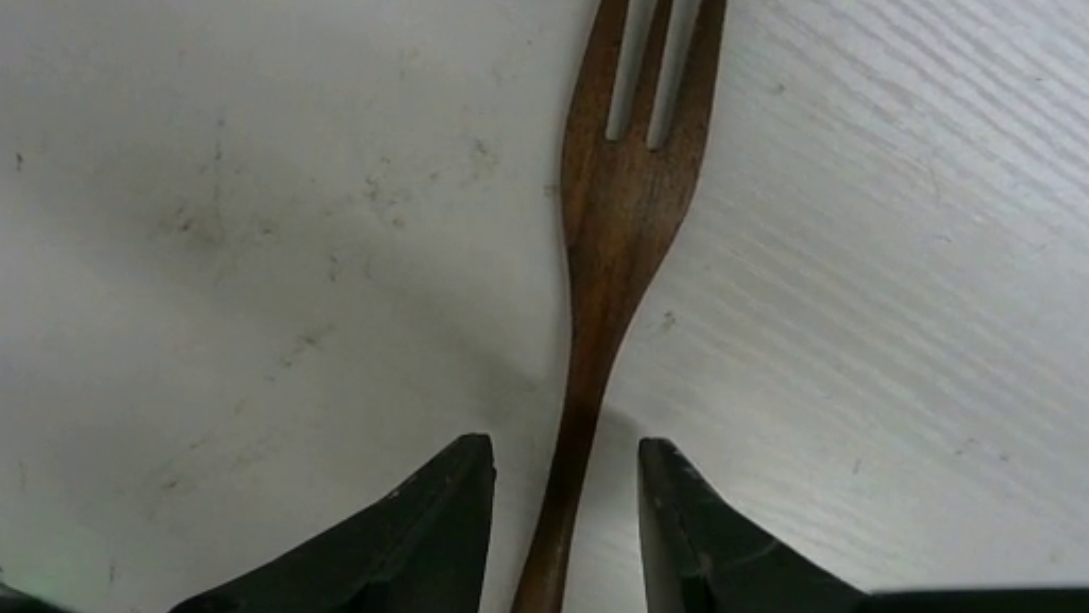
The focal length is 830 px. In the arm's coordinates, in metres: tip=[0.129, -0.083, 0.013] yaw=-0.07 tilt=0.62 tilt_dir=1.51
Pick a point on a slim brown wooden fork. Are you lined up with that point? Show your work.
Slim brown wooden fork: at (629, 187)
Where the gripper would land if lowered vertically: (578, 437)
Error right in the picture ≈ 0.010 m
Error up in the picture ≈ 0.047 m
Picture right, in the arm's axes = (cos(yaw), sin(yaw)) = (cos(-0.07), sin(-0.07)) = (0.998, -0.070)
Picture up, in the arm's axes = (-sin(yaw), cos(yaw)) = (0.070, 0.998)
Move = error right * picture right + error up * picture up = 0.010 * (0.998, -0.070) + 0.047 * (0.070, 0.998) = (0.013, 0.046) m
Goal = tip + move = (0.129, -0.083) + (0.013, 0.046) = (0.142, -0.037) m
Length of the move = sqrt(0.013^2 + 0.046^2) = 0.048 m
Lined up (within 0.02 m)? 0.048 >= 0.02, so no
